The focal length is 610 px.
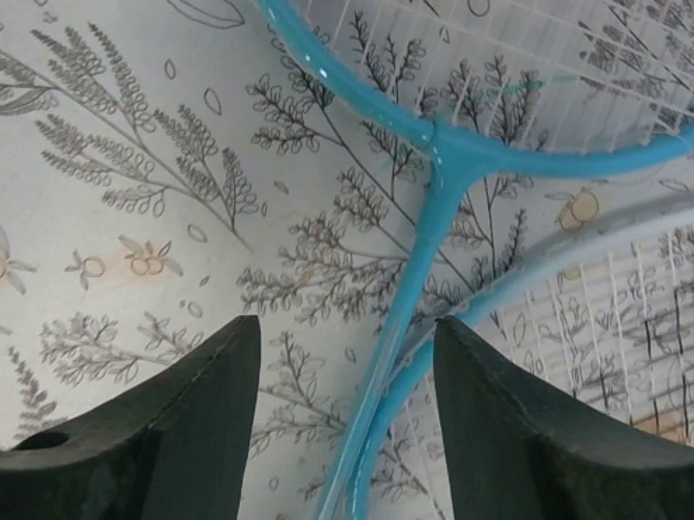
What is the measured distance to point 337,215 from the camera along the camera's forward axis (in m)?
0.17

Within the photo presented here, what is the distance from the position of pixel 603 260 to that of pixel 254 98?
11.9 centimetres

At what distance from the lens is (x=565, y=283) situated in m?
0.19

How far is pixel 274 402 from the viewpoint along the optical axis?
19.5 centimetres

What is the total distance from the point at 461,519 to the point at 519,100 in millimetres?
113

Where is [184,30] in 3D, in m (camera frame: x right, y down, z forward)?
(-0.041, -0.058, 0.151)

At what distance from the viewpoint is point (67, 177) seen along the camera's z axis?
160 mm

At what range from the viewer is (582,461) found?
55mm

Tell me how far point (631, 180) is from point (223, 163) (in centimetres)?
12.2

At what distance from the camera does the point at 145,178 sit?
0.16m

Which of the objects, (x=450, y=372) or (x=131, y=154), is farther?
(x=131, y=154)

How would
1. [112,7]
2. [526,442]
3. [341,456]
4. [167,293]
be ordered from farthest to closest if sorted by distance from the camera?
1. [341,456]
2. [167,293]
3. [112,7]
4. [526,442]

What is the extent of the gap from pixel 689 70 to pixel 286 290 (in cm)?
13.4

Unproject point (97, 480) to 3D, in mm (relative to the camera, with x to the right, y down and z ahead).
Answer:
(-23, 20, 55)

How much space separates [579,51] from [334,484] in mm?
158

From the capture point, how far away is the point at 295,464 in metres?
0.21

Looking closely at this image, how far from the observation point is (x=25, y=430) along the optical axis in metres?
0.19

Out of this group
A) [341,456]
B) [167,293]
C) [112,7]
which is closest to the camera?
[112,7]

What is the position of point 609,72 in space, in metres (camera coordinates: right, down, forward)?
(0.075, -0.054, 0.171)

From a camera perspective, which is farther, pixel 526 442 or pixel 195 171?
pixel 195 171

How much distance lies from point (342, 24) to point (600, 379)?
0.15 metres

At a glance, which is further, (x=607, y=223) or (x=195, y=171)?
(x=607, y=223)

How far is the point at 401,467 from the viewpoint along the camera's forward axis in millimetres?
213
